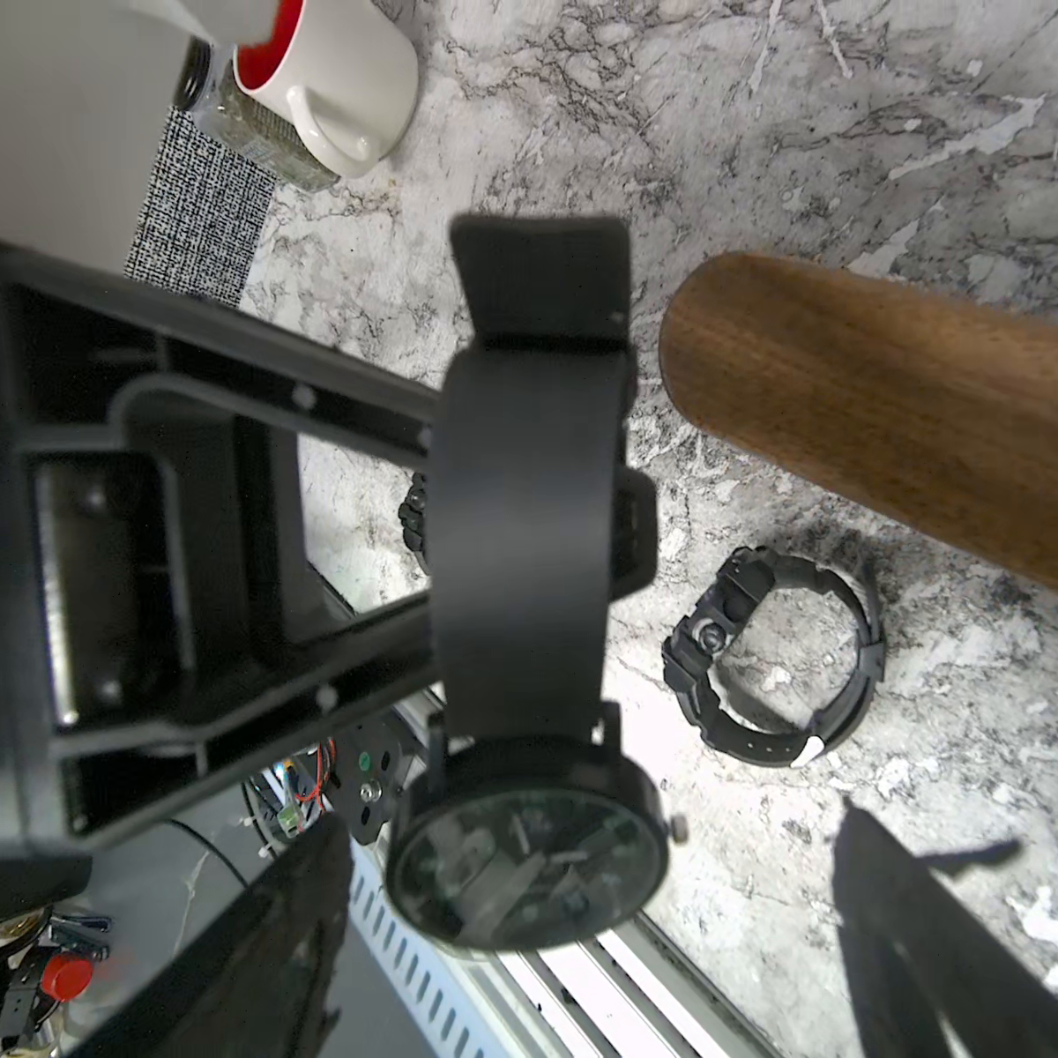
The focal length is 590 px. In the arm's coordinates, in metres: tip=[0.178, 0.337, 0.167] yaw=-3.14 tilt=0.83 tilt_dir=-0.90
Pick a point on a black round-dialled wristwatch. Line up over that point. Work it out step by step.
Black round-dialled wristwatch: at (530, 879)
Going straight down, the gripper lands at: (597, 851)
Offset right in the picture ≈ -0.003 m
Offset up in the picture ≈ -0.001 m
Picture right, in the arm's axes = (cos(yaw), sin(yaw)) = (cos(-3.14), sin(-3.14)) = (-1.000, -0.002)
Picture up, in the arm's axes = (-sin(yaw), cos(yaw)) = (0.002, -1.000)
Move = offset right · picture right + offset up · picture up = -0.003 · (-1.000, -0.002) + (-0.001) · (0.002, -1.000) = (0.003, 0.001) m
New position = tip + move = (0.178, 0.337) + (0.003, 0.001) = (0.181, 0.338) m
Length of the move = √(0.003² + 0.001²) = 0.003 m
Lined up before moving (within 0.02 m)? 0.003 < 0.02, so yes
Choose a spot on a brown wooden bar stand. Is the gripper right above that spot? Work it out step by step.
Brown wooden bar stand: at (962, 429)
Going straight down, the gripper lands at: (597, 851)
Offset right in the picture ≈ 0.052 m
Offset up in the picture ≈ 0.074 m
Picture right, in the arm's axes = (cos(yaw), sin(yaw)) = (cos(-3.14), sin(-3.14)) = (-1.000, -0.002)
Picture up, in the arm's axes = (-sin(yaw), cos(yaw)) = (0.002, -1.000)
Move = offset right · picture right + offset up · picture up = 0.052 · (-1.000, -0.002) + 0.074 · (0.002, -1.000) = (-0.052, -0.074) m
New position = tip + move = (0.178, 0.337) + (-0.052, -0.074) = (0.126, 0.263) m
Length of the move = √((-0.052)² + (-0.074)²) = 0.090 m
Lined up (within 0.02 m)? 0.090 ≥ 0.02, so no
